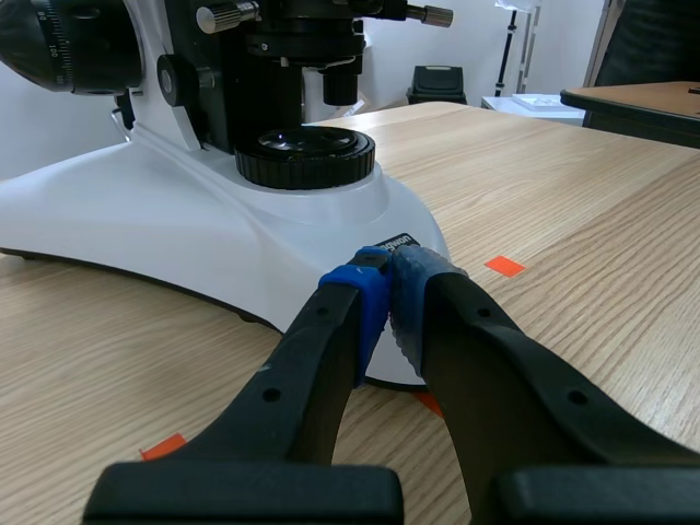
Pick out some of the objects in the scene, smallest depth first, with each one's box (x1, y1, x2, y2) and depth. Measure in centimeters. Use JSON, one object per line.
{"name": "orange tape piece", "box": [140, 433, 186, 462], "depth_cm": 16.1}
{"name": "orange tape piece", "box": [415, 393, 443, 418], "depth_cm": 18.0}
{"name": "white microscope", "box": [0, 0, 452, 331], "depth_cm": 19.5}
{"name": "orange tape piece", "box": [486, 256, 526, 278], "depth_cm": 27.6}
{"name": "black office chair", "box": [595, 0, 700, 86], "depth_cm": 112.3}

